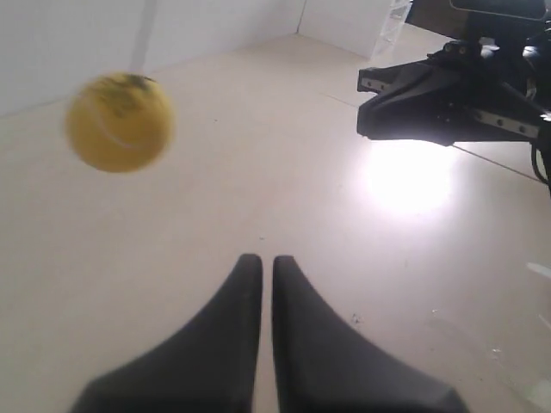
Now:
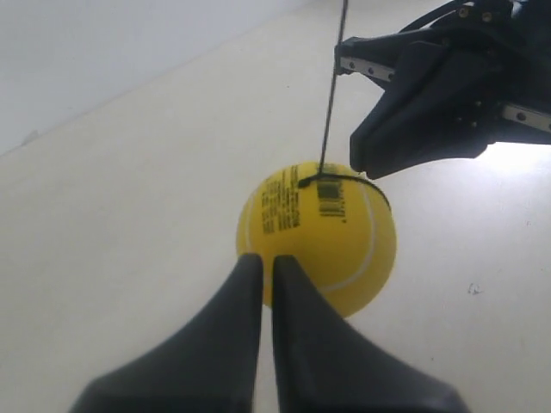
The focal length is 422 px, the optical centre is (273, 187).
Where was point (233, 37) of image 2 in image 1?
[166, 66]
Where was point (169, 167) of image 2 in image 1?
[84, 183]
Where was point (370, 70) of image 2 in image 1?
moved
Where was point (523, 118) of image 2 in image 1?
moved
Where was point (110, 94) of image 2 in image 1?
[29, 102]
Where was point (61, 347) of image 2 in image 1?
out of view
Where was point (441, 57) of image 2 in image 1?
moved
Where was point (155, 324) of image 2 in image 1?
[51, 338]
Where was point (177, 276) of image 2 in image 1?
[80, 292]
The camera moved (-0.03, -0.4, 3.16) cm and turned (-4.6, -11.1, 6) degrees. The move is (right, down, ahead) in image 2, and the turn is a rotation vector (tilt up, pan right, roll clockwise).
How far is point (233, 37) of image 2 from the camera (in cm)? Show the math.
Match in image 1: (166, 66)
Lens distortion: small
Without the rotation = (166, 66) rotated by (4.6, 11.1, -6) degrees = (235, 41)
Parallax in y = 41 - 37 = 4 px, too small to triangulate
Depth by eye ~ 78.5 cm
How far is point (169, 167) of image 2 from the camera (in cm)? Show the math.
Match in image 1: (84, 183)
Lens distortion: small
Without the rotation = (84, 183) rotated by (4.6, 11.1, -6) degrees = (174, 165)
Parallax in x = 174 - 169 = 5 px, too small to triangulate
Depth by eye ~ 47.3 cm
